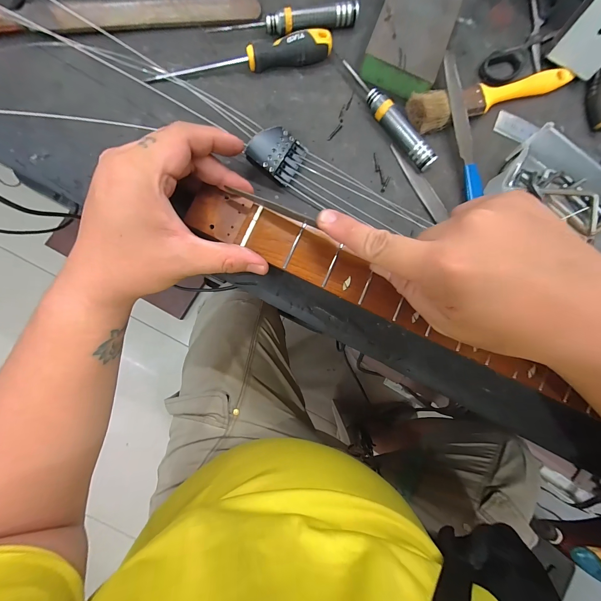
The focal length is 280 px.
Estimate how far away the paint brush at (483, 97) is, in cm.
27.4
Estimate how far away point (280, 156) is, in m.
0.241
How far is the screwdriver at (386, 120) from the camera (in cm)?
26.2
